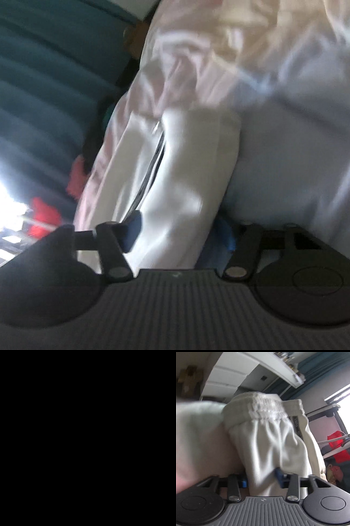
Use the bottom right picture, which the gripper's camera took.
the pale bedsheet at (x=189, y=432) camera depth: 107 millimetres
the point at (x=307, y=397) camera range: 1422 millimetres
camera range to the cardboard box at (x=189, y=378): 652 millimetres
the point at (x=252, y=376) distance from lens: 1276 millimetres
